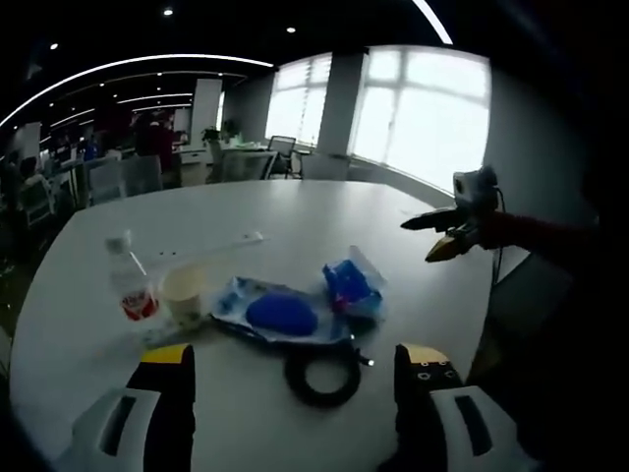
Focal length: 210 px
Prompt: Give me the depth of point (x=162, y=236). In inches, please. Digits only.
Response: 19.0

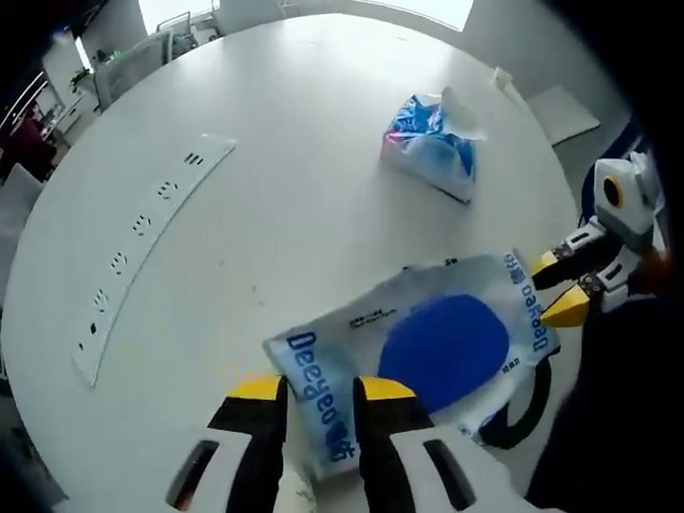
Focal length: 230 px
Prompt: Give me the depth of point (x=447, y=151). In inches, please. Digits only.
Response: 6.6

